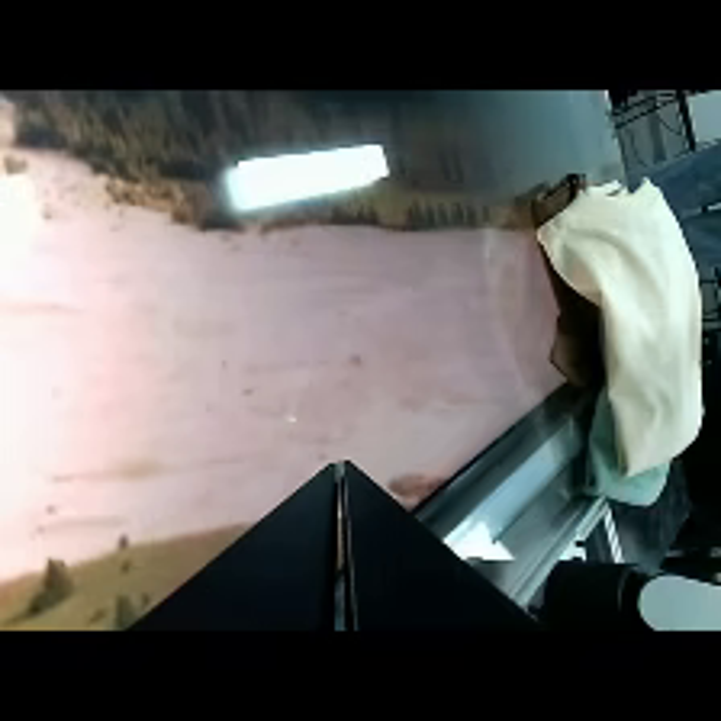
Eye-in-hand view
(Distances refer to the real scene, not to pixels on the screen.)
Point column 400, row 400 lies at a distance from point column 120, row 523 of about 27 cm.
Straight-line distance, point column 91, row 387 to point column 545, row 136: 64 cm.
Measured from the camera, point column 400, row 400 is 60 cm away.
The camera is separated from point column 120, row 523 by 40 cm.
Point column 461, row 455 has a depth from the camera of 67 cm.
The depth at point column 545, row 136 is 85 cm.
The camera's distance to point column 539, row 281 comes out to 81 cm.
